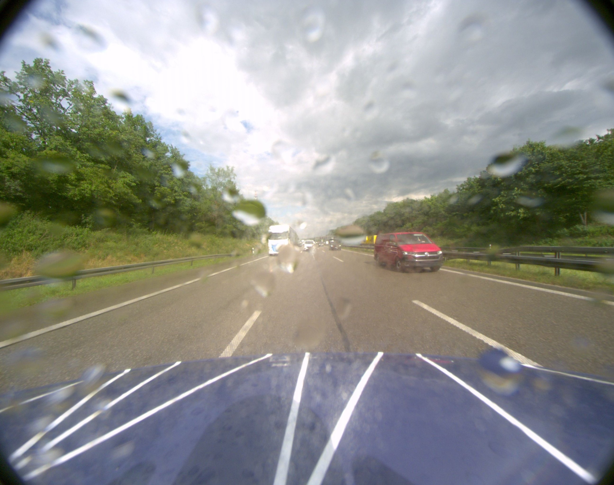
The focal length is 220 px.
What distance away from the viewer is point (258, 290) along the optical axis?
777 centimetres

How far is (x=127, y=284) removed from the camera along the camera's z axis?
981 centimetres

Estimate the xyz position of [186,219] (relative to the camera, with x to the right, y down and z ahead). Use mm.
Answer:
(-14250, -2958, 25189)

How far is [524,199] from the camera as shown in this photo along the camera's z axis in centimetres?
3522

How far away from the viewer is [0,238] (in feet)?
30.8

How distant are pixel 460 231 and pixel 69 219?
6036 cm

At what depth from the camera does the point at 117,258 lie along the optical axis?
13.9 metres

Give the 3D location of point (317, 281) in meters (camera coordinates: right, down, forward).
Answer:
(0.40, 1.56, 9.09)

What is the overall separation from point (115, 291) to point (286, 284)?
6.78 m

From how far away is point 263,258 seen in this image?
79.3 feet

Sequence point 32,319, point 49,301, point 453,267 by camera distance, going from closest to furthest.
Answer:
point 32,319
point 49,301
point 453,267

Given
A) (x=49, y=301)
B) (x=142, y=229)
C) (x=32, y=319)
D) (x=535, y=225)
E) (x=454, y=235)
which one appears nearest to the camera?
(x=32, y=319)

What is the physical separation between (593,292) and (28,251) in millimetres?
21317

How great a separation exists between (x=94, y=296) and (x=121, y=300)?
209cm

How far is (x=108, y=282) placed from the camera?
34.3ft

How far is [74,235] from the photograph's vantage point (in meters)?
12.7

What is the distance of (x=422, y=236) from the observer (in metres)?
65.1

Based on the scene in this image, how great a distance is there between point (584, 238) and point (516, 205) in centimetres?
847

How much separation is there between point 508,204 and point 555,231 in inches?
254

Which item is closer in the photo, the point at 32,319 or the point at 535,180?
the point at 32,319

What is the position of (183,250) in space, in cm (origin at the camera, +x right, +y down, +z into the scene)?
(-1199, 53, 2080)

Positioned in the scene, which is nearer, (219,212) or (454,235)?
(219,212)

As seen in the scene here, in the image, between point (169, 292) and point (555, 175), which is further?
point (555, 175)
